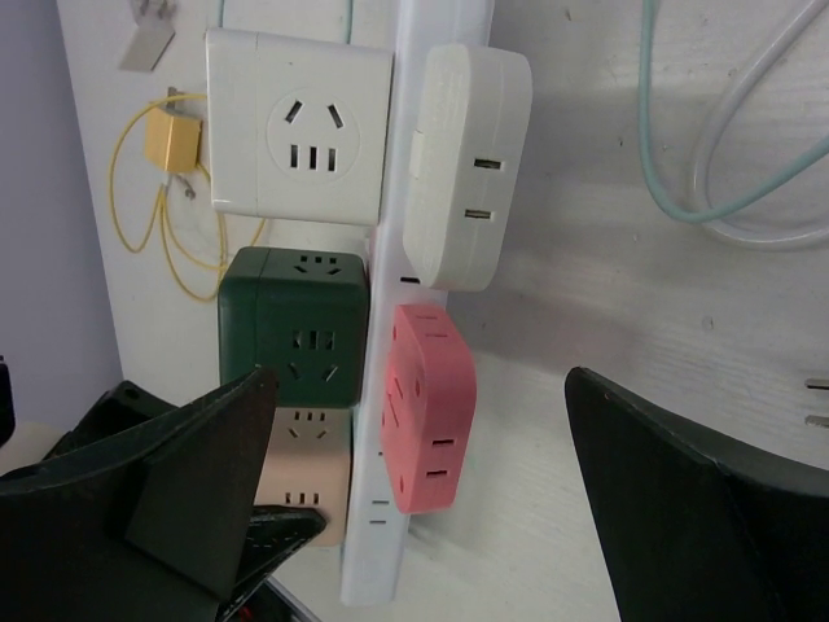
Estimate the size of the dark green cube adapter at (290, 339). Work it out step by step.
True size ≈ 6.6 cm
Endpoints: (285, 404), (297, 250)
Size in pixels = √((297 - 285)² + (404 - 250)²) = 154 px
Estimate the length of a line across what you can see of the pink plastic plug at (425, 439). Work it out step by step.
True size ≈ 6.9 cm
Endpoints: (420, 512), (437, 307)
Size in pixels = √((437 - 420)² + (512 - 307)²) = 206 px
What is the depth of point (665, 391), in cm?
20.3
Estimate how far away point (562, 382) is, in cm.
23.3
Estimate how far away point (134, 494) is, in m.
0.077
